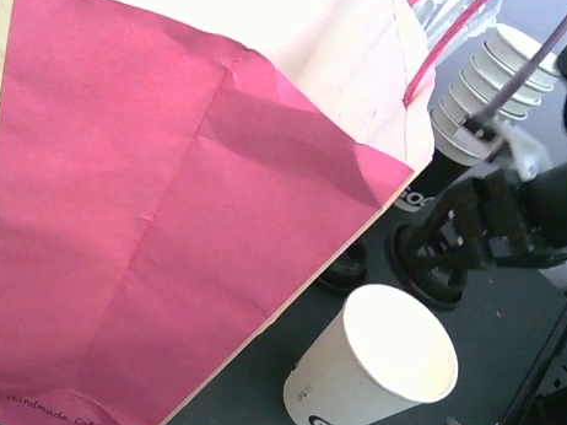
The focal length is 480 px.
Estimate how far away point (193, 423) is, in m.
0.347
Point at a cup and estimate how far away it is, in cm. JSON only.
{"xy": [385, 359], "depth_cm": 30.0}
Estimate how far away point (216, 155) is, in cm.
13.7
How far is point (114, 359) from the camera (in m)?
0.232
